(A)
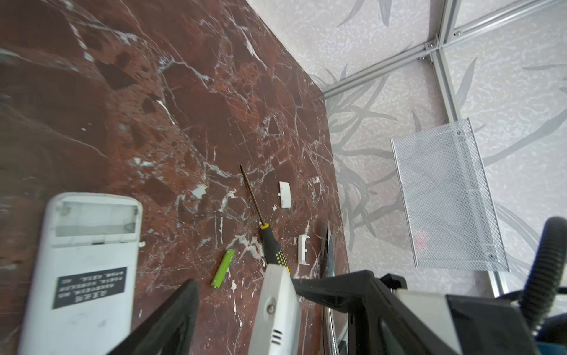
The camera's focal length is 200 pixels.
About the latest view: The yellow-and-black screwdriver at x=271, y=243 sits 31.3 centimeters from the camera.
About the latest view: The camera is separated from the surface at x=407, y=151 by 57.3 centimeters.
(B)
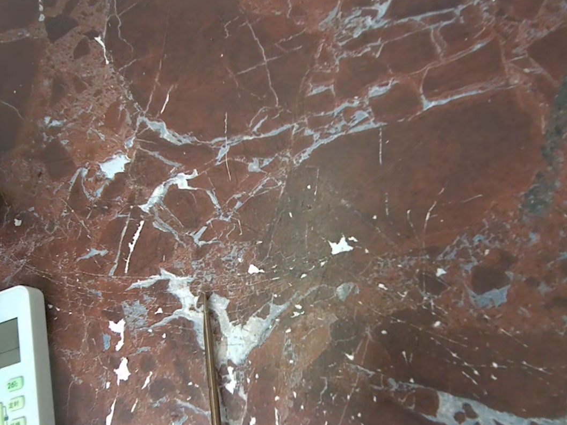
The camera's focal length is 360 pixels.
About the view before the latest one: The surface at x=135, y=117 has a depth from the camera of 19.5 centimeters.
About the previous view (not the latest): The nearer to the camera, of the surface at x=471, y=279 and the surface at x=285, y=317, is the surface at x=285, y=317.
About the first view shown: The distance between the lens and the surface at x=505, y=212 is 53.5 centimeters.
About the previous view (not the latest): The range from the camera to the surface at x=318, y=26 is 53.2 centimeters.
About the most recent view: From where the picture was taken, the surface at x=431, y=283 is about 18.9 centimeters away.
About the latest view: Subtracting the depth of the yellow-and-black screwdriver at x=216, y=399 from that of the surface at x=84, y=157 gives 6.6 centimeters.
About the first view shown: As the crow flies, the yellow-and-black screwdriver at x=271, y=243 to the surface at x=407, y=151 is 48.9 centimeters.
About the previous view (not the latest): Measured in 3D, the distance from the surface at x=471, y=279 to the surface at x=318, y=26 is 78.4 centimeters.
